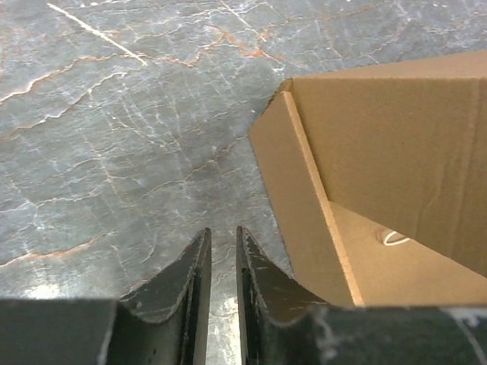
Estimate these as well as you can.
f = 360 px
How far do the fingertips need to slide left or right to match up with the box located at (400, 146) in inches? 2.4 to the right
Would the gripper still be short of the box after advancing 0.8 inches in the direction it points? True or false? false
